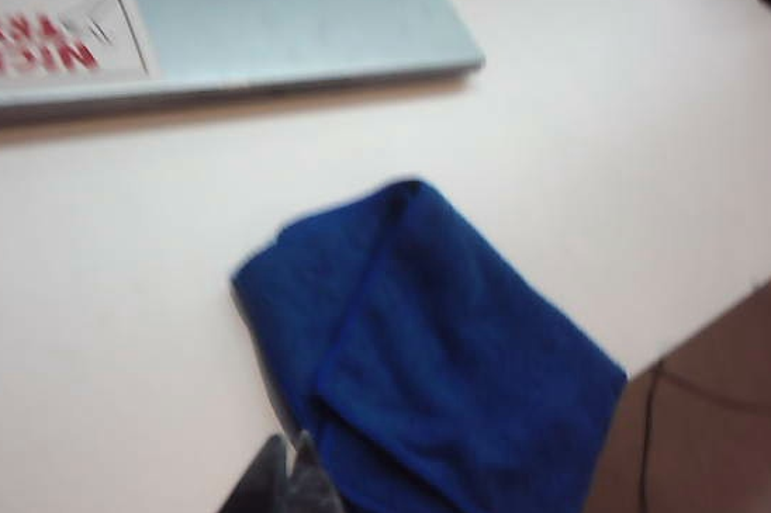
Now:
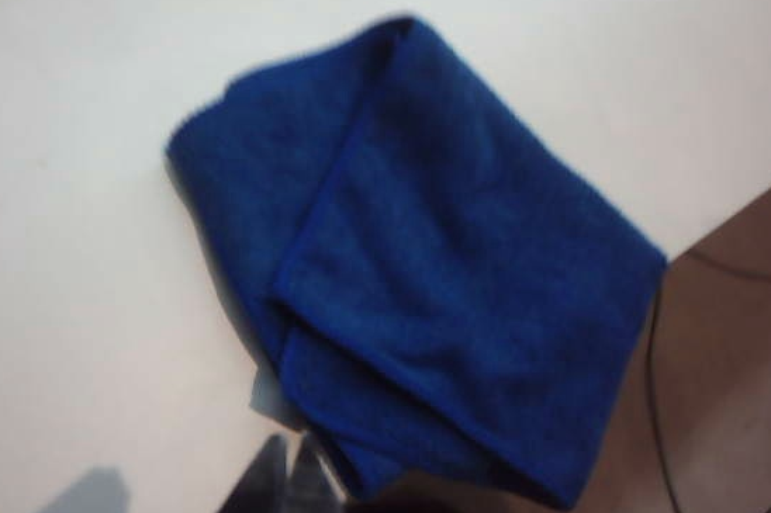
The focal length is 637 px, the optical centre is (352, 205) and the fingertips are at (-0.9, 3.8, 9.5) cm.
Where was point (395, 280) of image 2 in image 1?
[406, 384]
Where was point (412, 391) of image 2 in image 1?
[421, 476]
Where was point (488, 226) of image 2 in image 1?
[480, 343]
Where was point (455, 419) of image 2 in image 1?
[455, 500]
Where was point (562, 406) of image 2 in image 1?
[542, 495]
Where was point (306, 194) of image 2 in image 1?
[337, 315]
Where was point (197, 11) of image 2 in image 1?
[255, 173]
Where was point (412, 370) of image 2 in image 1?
[422, 458]
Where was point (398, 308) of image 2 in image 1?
[409, 407]
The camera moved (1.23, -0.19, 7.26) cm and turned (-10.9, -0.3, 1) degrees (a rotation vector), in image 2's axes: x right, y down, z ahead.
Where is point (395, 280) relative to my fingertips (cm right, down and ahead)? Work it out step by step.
Match in image 1: (406, 384)
Lens distortion: small
Corrected for the turn = (406, 384) rotated by (10.9, 0.3, -1) degrees = (409, 258)
Parallax in y = 258 - 280 = -22 px
Pixels from centre = 258 - 205 = 53 px
Depth = (focal length * move down - pixels from centre * move ahead) / parallax = (637 * (-0.19) - 53 * 7.26) / (-22) = (-121.03 - 384.78) / (-22) = -505.81 / (-22) = 23.0 cm
Right of the camera = (x - centre x) * depth / focal length = (395 - 352) * 23.0 / 637 = 1.6 cm
Down from the camera = (y - centre y) * depth / focal length = (280 - 205) * 23.0 / 637 = 2.7 cm
From the fingertips = (right, down, depth) - fingertips = (1.6, 2.7, 23.0) - (-0.9, 3.8, 9.5) = (2.5, -1.1, 13.5) cm
Between the fingers? no
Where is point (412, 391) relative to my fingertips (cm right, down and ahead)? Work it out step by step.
Match in image 1: (421, 476)
Lens distortion: small
Corrected for the turn = (421, 476) rotated by (10.9, 0.3, -1) degrees = (424, 341)
Parallax in y = 341 - 391 = -50 px
Pixels from centre = 341 - 205 = 136 px
Depth = (focal length * move down - pixels from centre * move ahead) / parallax = (637 * (-0.19) - 136 * 7.26) / (-50) = (-121.03 - 987.36) / (-50) = -1108.39 / (-50) = 22.2 cm
Right of the camera = (x - centre x) * depth / focal length = (412 - 352) * 22.2 / 637 = 2.1 cm
Down from the camera = (y - centre y) * depth / focal length = (391 - 205) * 22.2 / 637 = 6.5 cm
From the fingertips = (right, down, depth) - fingertips = (2.1, 6.5, 22.2) - (-0.9, 3.8, 9.5) = (3.0, 2.7, 12.7) cm
Between the fingers? no
